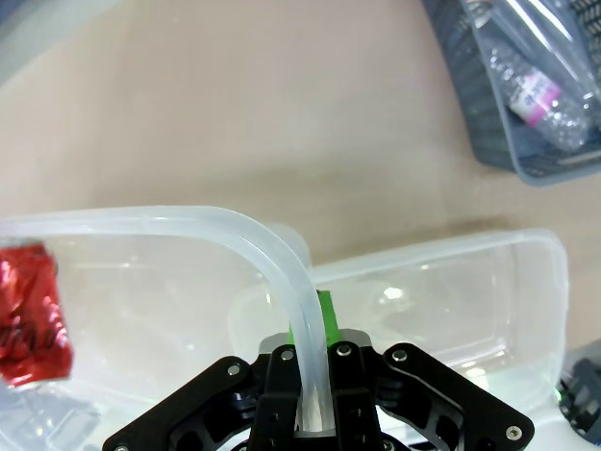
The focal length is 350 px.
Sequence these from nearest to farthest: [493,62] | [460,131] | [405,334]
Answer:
[493,62]
[460,131]
[405,334]

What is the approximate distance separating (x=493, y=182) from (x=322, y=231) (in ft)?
0.65

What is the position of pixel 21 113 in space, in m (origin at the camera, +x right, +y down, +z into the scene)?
(-0.450, -0.184, 0.412)

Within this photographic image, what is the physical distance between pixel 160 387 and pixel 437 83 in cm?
53.9

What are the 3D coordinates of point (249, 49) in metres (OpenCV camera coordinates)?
(-0.056, -0.194, 0.348)

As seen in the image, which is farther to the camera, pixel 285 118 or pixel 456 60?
pixel 285 118

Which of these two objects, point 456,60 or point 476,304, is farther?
point 476,304

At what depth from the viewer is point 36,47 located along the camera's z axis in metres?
0.39

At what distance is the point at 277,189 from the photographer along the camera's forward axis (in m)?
0.38

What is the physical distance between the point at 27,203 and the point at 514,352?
29.42 inches

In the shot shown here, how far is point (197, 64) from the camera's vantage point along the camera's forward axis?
0.36 metres

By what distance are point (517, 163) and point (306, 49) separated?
9.47 inches

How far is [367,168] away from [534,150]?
0.19 meters

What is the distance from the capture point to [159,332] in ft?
1.41

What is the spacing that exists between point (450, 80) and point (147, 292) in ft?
1.45

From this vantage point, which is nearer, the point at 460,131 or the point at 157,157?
the point at 460,131

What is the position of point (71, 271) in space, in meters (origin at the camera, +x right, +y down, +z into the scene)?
(-0.339, 0.066, 0.436)

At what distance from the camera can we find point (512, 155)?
22.6cm

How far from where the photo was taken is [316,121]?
1.163ft

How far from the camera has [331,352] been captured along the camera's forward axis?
106 millimetres

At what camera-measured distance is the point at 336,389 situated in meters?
0.09

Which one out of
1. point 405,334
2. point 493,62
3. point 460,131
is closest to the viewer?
point 493,62

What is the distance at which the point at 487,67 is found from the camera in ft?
0.72
